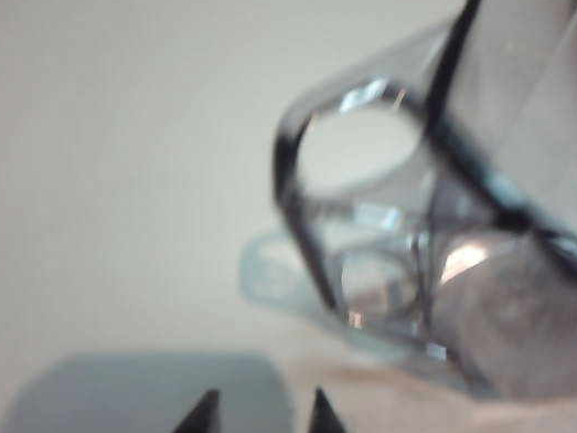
What is the depth value of the spot at pixel (429,270) in millimeters?
170 mm

camera to the spot at pixel (46,124) distance pls
Use millimeters.
224 mm

For the log: distance between the spot at pixel (356,71) and the spot at pixel (110,72) in millimeters?
113 mm

Now find how far the spot at pixel (363,407) is from the spot at pixel (429,270). Use millimeters.
50 mm

What distance is there between the spot at pixel (445,261) and the spot at pixel (46,124) in millimeters?
177 mm

How far away from the viewer does the spot at pixel (439,59) sit in millimeters?
215 mm

Could you estimate how far the spot at pixel (445,261) is from the camera in millimeters?
171 mm

Which is farther out, the spot at pixel (363,407) or the spot at pixel (110,72)?
The spot at pixel (110,72)

